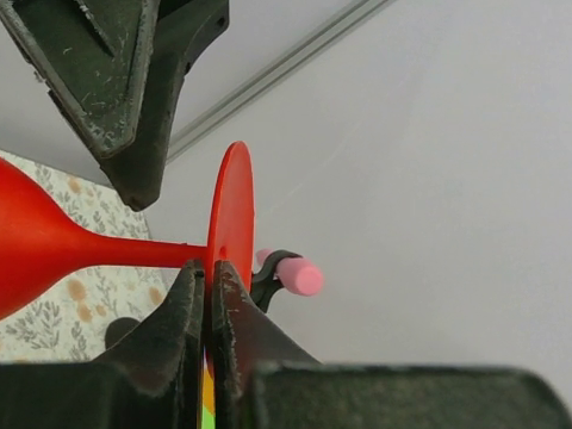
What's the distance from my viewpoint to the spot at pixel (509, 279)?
Approximately 30.0 inches

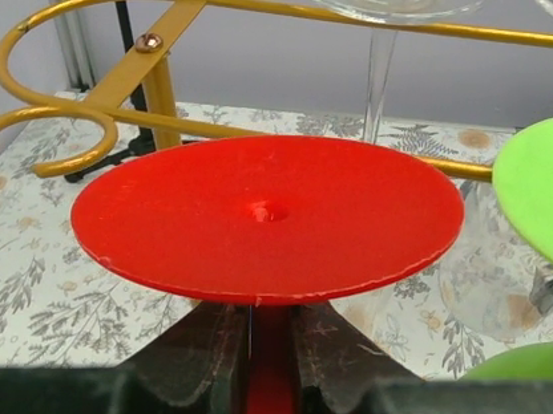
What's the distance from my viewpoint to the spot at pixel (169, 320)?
Approximately 20.3 inches

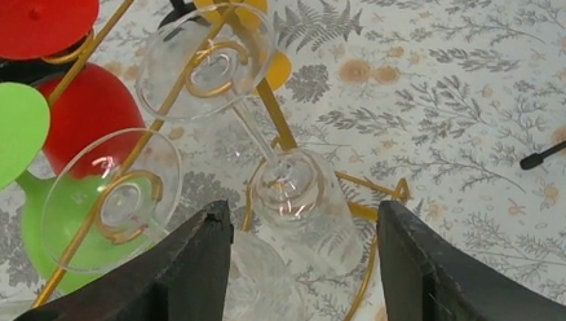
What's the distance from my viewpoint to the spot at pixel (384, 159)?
Approximately 24.3 inches

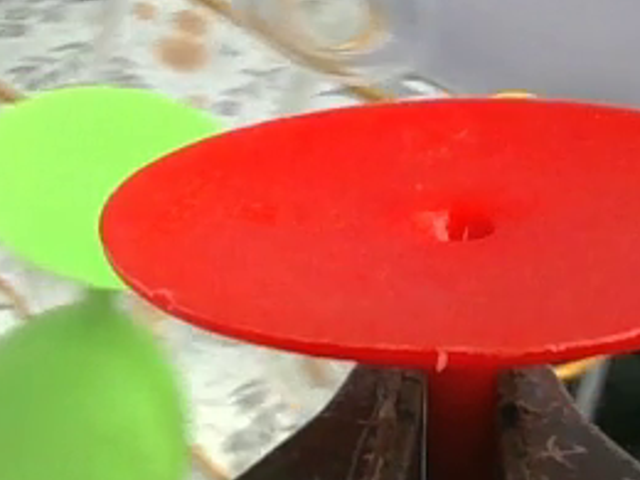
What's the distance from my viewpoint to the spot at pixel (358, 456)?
Approximately 3.8 inches

